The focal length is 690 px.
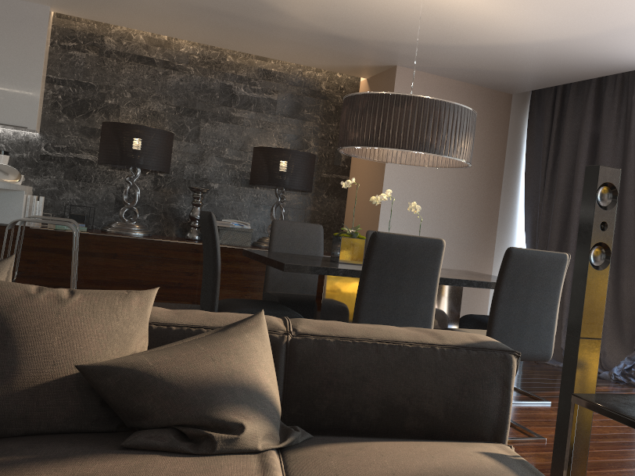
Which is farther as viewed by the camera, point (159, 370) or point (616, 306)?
point (616, 306)

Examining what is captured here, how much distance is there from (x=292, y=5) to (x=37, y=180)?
2896 mm

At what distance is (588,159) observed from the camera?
598 cm

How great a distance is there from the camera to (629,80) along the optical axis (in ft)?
18.5

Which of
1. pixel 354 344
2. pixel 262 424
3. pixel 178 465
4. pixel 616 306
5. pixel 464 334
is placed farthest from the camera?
pixel 616 306

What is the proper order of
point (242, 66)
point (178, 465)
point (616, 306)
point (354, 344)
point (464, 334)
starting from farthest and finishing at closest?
point (242, 66)
point (616, 306)
point (464, 334)
point (354, 344)
point (178, 465)

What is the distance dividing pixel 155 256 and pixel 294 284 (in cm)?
172

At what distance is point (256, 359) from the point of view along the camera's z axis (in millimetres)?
1756

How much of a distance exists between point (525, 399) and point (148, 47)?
462 cm

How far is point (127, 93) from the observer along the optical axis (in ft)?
21.5

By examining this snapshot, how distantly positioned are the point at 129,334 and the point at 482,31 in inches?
156

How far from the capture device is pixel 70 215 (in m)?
6.13

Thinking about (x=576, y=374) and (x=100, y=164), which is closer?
(x=576, y=374)

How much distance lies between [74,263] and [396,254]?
2.36 meters

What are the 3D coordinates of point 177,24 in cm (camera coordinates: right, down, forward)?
(-117, -180, 600)

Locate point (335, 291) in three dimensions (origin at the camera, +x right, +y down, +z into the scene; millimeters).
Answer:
(106, 305, 3909)

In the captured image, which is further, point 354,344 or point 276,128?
point 276,128

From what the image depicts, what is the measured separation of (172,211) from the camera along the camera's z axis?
6.74m

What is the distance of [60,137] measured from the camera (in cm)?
643

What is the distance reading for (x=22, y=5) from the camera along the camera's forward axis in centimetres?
597

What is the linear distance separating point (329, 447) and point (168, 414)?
39 centimetres

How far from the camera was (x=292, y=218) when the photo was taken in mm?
7067

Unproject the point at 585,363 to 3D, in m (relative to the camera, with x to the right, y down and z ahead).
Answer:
(0.89, 0.42, 2.21)
